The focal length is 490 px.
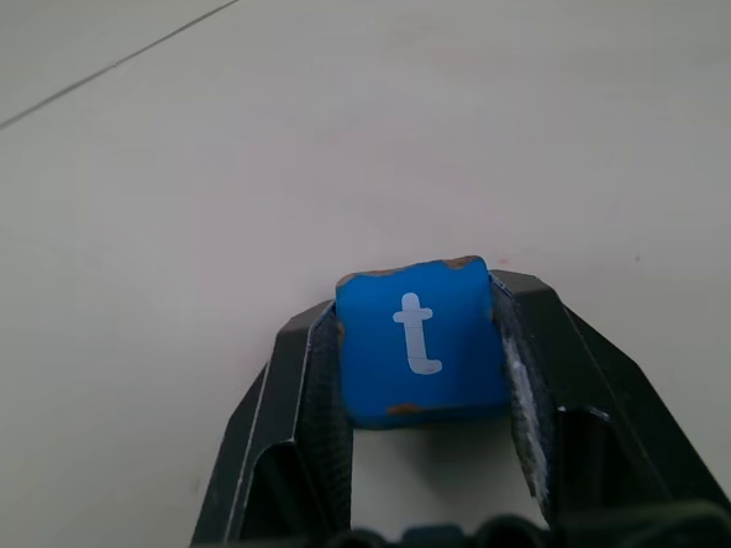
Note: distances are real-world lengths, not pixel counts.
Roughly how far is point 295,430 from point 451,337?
4.6 centimetres

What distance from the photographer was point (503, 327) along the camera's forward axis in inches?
3.55

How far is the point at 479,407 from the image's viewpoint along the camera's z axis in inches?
3.75

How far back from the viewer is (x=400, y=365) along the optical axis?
0.099m

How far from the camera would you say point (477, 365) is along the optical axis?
97 mm

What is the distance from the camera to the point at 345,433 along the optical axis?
8.9 cm

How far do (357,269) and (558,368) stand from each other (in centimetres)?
6.5

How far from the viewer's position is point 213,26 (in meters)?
0.203

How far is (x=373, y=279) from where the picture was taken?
0.108 meters

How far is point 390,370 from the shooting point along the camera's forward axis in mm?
99

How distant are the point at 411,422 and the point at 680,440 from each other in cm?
4.8

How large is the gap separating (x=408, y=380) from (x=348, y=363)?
0.49 inches

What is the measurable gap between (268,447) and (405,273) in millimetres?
55

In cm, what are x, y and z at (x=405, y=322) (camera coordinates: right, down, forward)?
(0.8, 1.0, 10.2)

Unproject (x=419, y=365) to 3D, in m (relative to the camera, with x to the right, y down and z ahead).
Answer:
(0.011, 0.019, 0.099)

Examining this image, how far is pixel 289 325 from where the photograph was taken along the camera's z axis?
0.090 m

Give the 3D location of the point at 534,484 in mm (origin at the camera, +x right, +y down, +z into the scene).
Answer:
(27, 33, 77)
